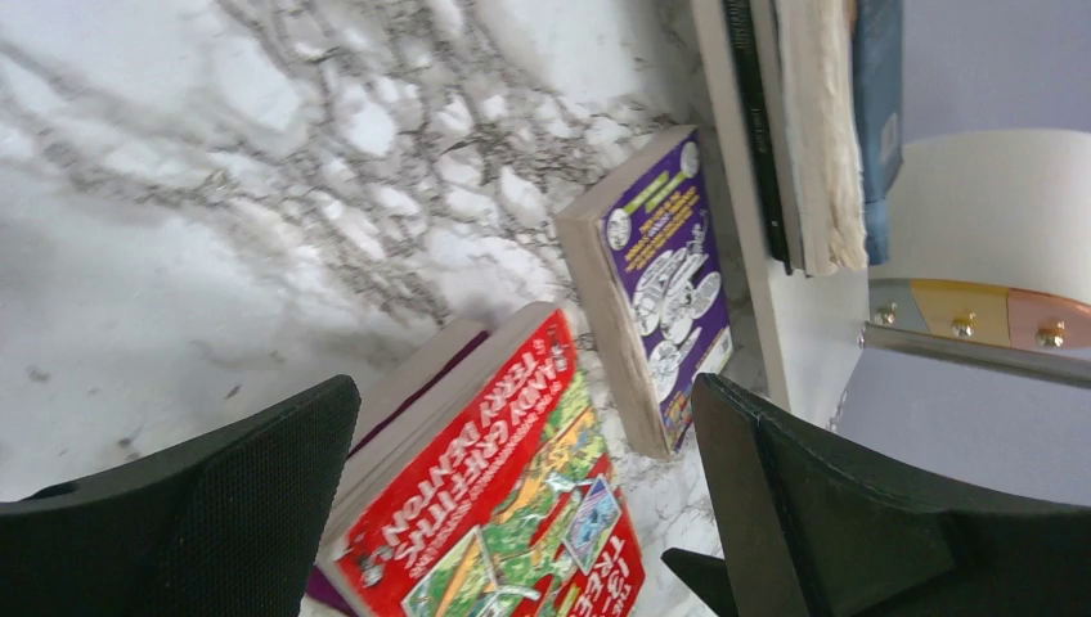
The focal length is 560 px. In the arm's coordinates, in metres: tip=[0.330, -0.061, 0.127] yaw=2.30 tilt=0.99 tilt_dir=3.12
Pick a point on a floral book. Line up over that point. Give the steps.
Floral book: pixel (494, 534)
Where the gripper would land: (323, 317)
Error right in the image ≈ 0.031 m
Error up in the image ≈ -0.083 m
Image right, in the arm's axes = (cos(yaw), sin(yaw)) = (cos(2.30), sin(2.30)) = (-0.666, 0.746)
Image up, in the arm's axes = (-sin(yaw), cos(yaw)) = (-0.746, -0.666)
Move = error right × image right + error up × image up = 0.031 × (-0.666, 0.746) + (-0.083) × (-0.746, -0.666) = (0.041, 0.078) m
Target = tip + move = (0.330, -0.061) + (0.041, 0.078) = (0.371, 0.017) m
Length of the move = √(0.041² + 0.078²) = 0.088 m
Lined up before the move (within 0.02 m)? 0.088 ≥ 0.02, so no
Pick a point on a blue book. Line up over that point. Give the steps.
Blue book: pixel (876, 32)
Where the gripper would land: (323, 317)
Error right in the image ≈ 0.272 m
Error up in the image ≈ 0.139 m
Image right, in the arm's axes = (cos(yaw), sin(yaw)) = (cos(2.30), sin(2.30)) = (-0.666, 0.746)
Image up, in the arm's axes = (-sin(yaw), cos(yaw)) = (-0.746, -0.666)
Move = error right × image right + error up × image up = 0.272 × (-0.666, 0.746) + 0.139 × (-0.746, -0.666) = (-0.285, 0.110) m
Target = tip + move = (0.330, -0.061) + (-0.285, 0.110) = (0.045, 0.049) m
Length of the move = √((-0.285)² + 0.110²) = 0.305 m
Lined up before the move (within 0.02 m)? 0.305 ≥ 0.02, so no
